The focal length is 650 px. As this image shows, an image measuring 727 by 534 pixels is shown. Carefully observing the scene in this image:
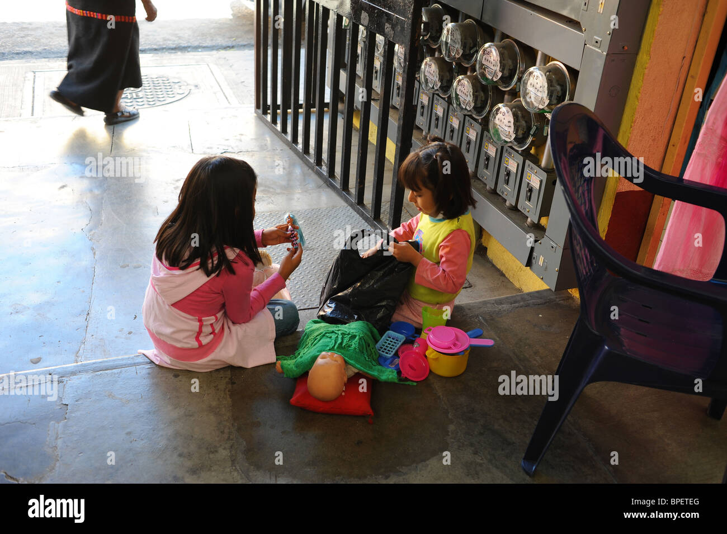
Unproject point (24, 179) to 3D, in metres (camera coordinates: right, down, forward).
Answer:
(-2.05, -0.53, 3.93)

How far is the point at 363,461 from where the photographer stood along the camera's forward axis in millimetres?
1940

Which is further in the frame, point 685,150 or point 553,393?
point 685,150

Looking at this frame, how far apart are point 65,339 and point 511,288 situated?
2097mm

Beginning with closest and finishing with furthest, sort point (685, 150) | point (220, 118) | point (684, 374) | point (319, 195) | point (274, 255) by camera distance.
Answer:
point (684, 374)
point (685, 150)
point (274, 255)
point (319, 195)
point (220, 118)

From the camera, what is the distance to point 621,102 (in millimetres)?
2393

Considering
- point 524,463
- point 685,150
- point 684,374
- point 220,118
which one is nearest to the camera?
point 684,374

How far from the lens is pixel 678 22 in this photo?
223 cm

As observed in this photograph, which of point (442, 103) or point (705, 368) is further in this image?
point (442, 103)

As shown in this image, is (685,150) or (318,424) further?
(685,150)

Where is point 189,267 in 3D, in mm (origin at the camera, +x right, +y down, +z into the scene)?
(-553, 0, 2064)

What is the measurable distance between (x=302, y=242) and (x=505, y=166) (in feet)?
3.68

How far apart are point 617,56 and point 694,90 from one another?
325 mm

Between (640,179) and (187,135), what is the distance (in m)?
3.46

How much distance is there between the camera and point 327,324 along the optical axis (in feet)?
7.95

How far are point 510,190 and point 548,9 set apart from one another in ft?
2.67

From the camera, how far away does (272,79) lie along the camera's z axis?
468cm

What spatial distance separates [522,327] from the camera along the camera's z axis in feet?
8.52

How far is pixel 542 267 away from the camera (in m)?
2.82

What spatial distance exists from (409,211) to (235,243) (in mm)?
2041

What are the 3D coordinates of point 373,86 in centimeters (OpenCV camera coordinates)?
(7, -119, 428)

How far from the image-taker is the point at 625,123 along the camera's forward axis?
2.44 metres

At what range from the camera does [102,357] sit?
102 inches
